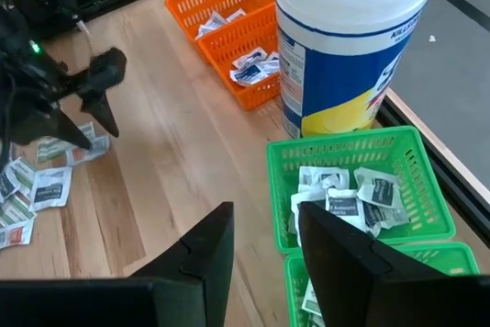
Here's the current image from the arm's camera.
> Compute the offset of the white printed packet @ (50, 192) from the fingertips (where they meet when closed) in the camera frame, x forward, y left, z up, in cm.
(27.2, 26.0, -2.3)
